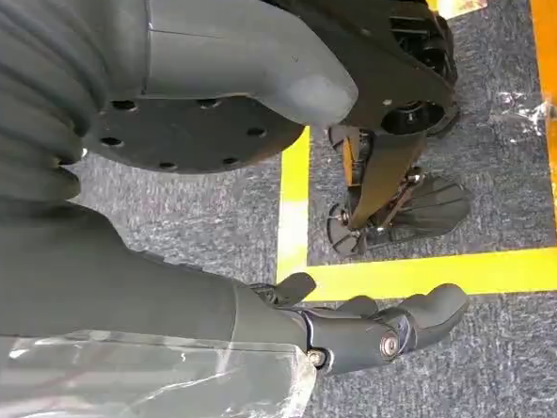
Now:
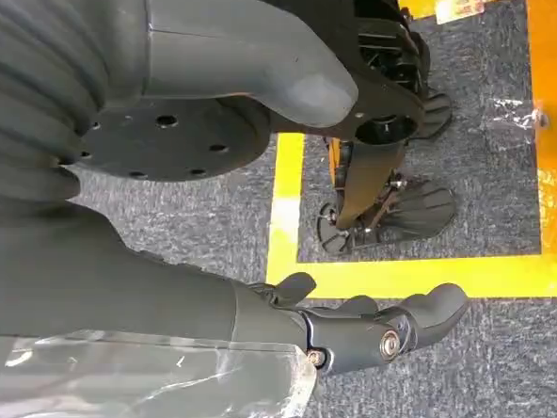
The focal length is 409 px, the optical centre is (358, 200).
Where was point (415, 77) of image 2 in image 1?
[442, 62]
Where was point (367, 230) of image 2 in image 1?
[379, 229]
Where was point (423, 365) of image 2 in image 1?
[442, 365]
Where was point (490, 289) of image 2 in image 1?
[507, 284]
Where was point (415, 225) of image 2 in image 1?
[427, 222]
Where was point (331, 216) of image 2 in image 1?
[342, 216]
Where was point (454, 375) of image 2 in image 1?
[475, 373]
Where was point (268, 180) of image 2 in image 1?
[274, 183]
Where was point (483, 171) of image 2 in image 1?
[493, 166]
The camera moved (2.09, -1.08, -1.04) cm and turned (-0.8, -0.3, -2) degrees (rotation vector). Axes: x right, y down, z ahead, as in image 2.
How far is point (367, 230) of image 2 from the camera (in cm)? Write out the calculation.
Match in image 1: (379, 229)
Lens distortion: small
Corrected for the turn = (379, 229) rotated by (0.8, 0.3, 2) degrees = (380, 224)
Disparity in x = 380 - 367 = 13 px
Pixels from centre = 380 - 358 = 22 px
Depth = (focal length * move right - pixels from centre * move ahead) / disparity = (409 * 2.09 - 22 * (-1.04)) / 13 = (854.81 - (-22.88)) / 13 = 877.69 / 13 = 67.5 cm
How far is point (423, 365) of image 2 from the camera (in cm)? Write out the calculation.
Match in image 1: (442, 365)
Lens distortion: small
Corrected for the turn = (442, 365) rotated by (0.8, 0.3, 2) degrees = (438, 361)
Disparity in x = 438 - 423 = 15 px
Pixels from centre = 438 - 358 = 80 px
Depth = (focal length * move right - pixels from centre * move ahead) / disparity = (409 * 2.09 - 80 * (-1.04)) / 15 = (854.81 - (-83.2)) / 15 = 938.01 / 15 = 62.5 cm
